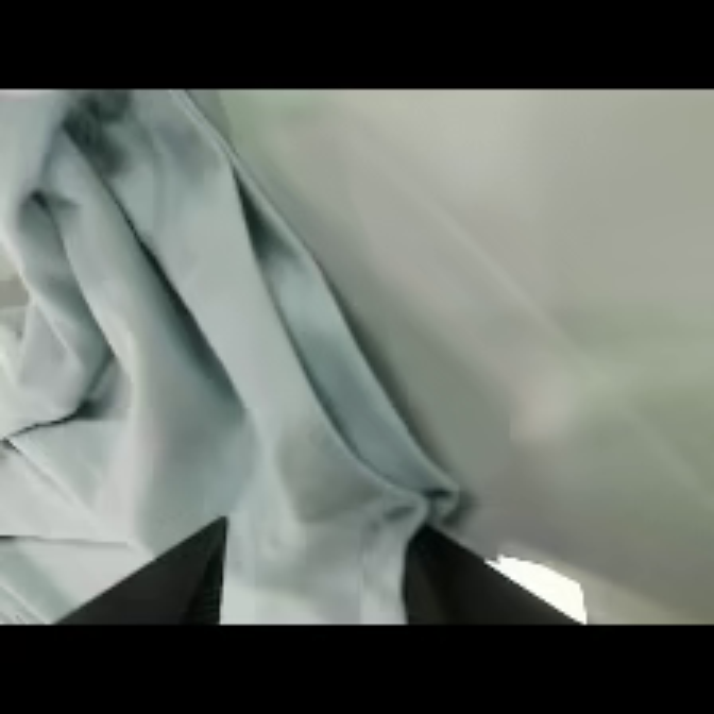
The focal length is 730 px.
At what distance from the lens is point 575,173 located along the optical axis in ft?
0.391

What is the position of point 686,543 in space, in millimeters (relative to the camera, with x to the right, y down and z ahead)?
(67, 26, 130)

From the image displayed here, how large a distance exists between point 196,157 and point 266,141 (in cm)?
2.0

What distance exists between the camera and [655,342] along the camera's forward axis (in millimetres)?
120

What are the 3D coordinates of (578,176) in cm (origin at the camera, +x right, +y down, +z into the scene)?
(4.4, -3.6, 11.9)

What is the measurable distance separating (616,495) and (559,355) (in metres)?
0.029

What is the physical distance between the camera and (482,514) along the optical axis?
0.161 meters

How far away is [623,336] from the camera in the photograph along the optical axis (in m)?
0.124

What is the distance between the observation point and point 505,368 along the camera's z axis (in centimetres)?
14.3

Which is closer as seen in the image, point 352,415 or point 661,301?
point 661,301

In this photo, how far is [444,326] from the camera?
0.149 meters

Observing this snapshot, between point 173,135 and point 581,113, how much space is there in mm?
99

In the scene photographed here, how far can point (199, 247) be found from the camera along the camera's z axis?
0.179 m

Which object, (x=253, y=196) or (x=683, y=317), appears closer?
(x=683, y=317)

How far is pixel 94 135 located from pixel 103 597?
117 millimetres

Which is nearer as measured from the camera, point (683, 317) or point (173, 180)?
point (683, 317)

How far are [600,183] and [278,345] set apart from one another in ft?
0.269

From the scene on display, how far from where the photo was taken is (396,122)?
0.139m

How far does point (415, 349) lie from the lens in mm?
157

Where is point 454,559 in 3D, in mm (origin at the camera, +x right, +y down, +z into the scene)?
(32, 36, 163)

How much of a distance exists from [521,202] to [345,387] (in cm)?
6.1
